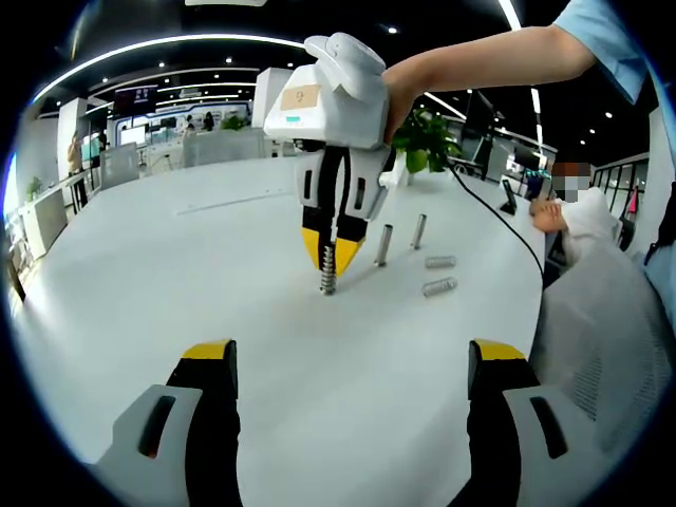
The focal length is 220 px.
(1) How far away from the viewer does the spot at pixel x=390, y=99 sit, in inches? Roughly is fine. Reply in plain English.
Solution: The depth of the spot at pixel x=390, y=99 is 6 inches.
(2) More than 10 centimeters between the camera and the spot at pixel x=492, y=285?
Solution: yes
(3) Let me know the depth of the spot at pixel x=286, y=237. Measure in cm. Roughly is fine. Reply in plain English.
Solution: From the lens, the spot at pixel x=286, y=237 is about 35 centimeters away.
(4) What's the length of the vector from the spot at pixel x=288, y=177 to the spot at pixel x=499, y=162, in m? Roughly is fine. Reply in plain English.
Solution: The spot at pixel x=499, y=162 lies at a distance from the spot at pixel x=288, y=177 of about 6.49 meters.
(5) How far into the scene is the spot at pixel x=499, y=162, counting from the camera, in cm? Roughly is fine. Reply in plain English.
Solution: Relative to the camera, the spot at pixel x=499, y=162 sits at a depth of 488 centimeters.
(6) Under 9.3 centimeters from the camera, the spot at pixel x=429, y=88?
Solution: no
